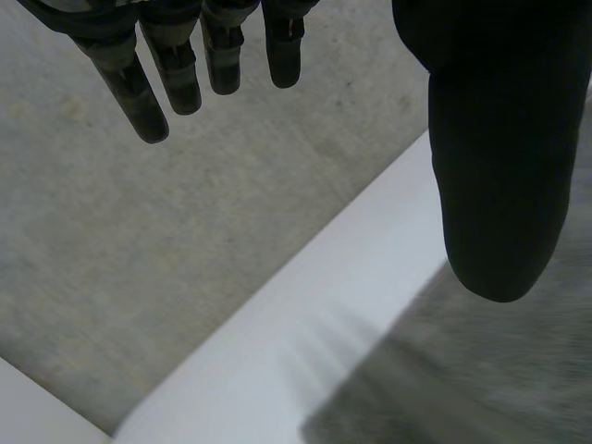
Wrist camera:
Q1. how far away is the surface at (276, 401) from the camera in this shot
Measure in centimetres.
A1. 38.5

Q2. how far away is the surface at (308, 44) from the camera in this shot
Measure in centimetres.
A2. 62.7

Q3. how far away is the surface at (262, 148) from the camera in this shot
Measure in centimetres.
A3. 62.2

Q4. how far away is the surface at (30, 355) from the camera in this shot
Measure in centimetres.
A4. 54.7

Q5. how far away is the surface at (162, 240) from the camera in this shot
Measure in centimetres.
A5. 58.8

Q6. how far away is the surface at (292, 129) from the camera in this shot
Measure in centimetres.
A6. 63.6

